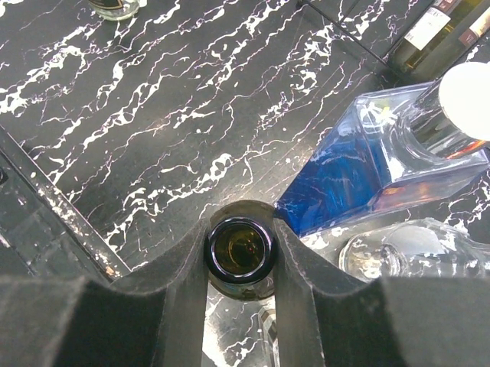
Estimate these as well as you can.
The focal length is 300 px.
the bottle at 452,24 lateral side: Right.
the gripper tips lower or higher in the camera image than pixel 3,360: Higher.
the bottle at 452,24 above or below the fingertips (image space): Above.
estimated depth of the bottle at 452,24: 0.38 m.
